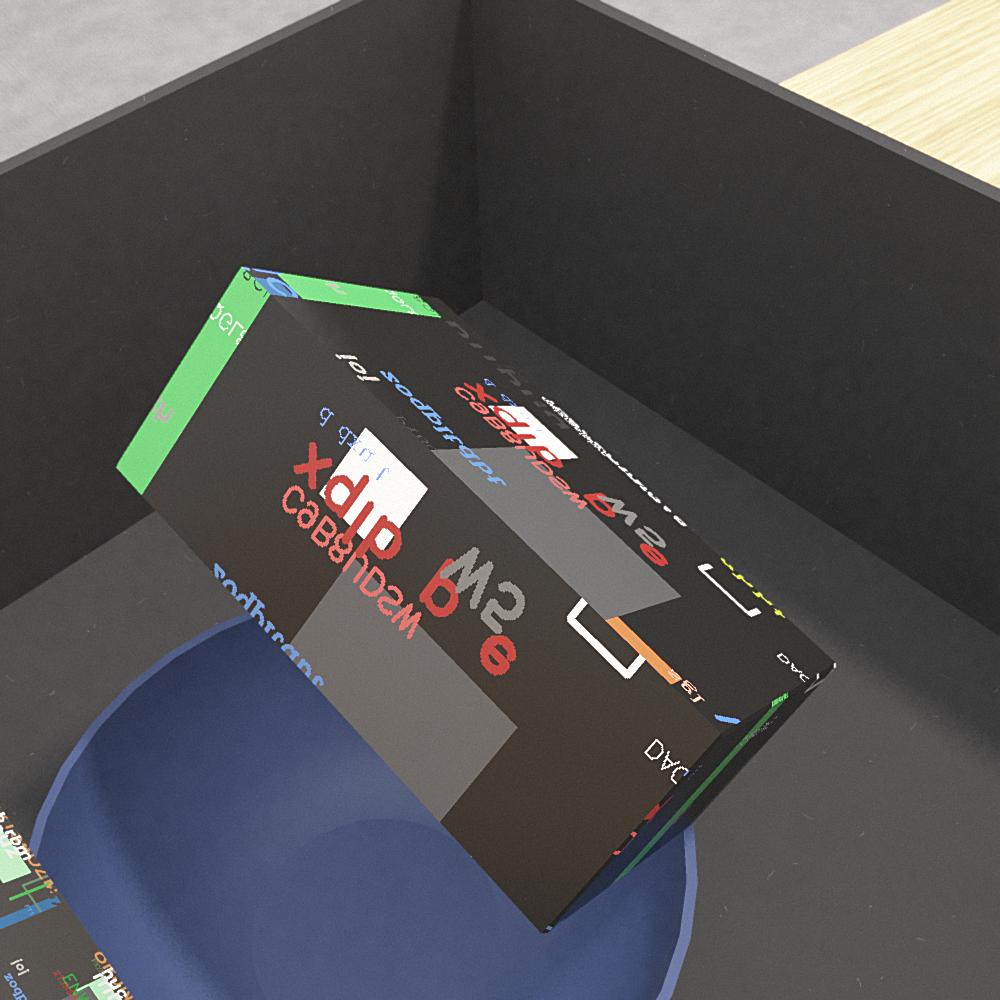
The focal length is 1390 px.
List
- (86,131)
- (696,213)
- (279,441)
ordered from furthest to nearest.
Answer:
(696,213) → (86,131) → (279,441)

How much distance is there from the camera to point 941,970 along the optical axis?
1.389 ft

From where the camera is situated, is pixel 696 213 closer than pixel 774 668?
No

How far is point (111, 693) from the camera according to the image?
49.8 centimetres

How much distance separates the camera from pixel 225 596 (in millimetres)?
526

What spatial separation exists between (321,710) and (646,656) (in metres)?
0.195

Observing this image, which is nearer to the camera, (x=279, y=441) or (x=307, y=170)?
(x=279, y=441)

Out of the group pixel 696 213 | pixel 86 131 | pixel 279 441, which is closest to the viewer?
pixel 279 441

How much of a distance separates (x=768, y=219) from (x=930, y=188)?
0.068 m

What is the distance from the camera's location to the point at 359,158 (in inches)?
20.97

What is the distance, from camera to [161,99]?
453 mm

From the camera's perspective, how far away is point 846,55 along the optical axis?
0.782 metres

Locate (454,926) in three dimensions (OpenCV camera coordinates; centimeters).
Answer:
(-1.4, 13.2, 43.2)

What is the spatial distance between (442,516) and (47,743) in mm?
235

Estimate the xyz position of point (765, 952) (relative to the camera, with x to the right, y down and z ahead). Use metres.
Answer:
(0.082, 0.139, 0.428)

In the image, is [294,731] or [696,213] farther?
[696,213]

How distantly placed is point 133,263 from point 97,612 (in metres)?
0.133

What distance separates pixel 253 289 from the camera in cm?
33.9

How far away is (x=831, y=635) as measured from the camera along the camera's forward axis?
1.667 feet

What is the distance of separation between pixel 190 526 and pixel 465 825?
0.103m

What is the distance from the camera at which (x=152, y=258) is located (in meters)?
0.486

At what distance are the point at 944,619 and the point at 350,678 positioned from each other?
0.268 metres

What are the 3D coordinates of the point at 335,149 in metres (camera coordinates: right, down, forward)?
(-0.062, -0.131, 0.521)
